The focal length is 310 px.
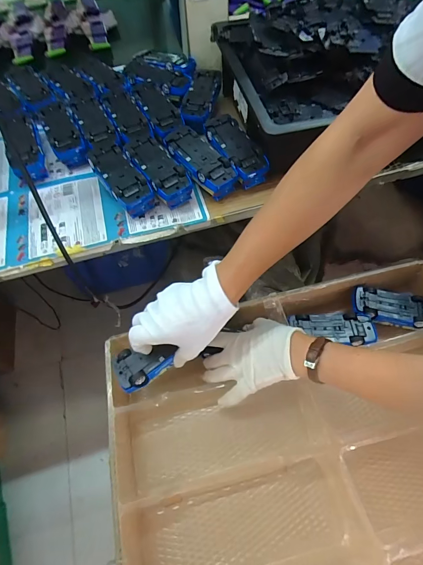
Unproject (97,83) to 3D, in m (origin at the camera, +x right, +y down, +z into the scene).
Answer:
(-0.208, -0.362, 0.569)

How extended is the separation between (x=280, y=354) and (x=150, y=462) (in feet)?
0.779

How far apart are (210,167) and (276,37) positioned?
0.747ft

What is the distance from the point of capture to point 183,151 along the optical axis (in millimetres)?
471

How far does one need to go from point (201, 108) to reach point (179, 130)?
81 millimetres

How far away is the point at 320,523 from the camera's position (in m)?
0.388

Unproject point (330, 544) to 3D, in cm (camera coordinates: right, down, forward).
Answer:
(14.3, 31.4, 37.4)

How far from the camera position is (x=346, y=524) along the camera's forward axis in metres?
0.381

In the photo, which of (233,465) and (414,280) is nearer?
(233,465)

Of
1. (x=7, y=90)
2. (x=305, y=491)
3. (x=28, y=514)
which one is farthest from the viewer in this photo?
(x=28, y=514)

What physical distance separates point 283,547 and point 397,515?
0.479ft

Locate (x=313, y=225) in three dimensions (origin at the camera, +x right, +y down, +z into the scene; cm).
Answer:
(11.2, -6.2, 34.1)

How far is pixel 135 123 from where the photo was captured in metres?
0.512

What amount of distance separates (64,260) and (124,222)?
0.100 meters

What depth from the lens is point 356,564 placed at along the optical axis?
1.072 feet

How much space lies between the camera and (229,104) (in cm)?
57.4

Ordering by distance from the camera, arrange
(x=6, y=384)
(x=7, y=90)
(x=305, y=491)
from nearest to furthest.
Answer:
(x=305, y=491) → (x=7, y=90) → (x=6, y=384)

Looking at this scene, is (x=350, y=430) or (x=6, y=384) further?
(x=6, y=384)

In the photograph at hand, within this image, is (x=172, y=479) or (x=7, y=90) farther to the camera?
(x=7, y=90)

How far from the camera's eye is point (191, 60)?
594 millimetres

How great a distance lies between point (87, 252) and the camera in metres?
0.445

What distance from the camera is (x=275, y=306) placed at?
487 millimetres

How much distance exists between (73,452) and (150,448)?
2.098ft
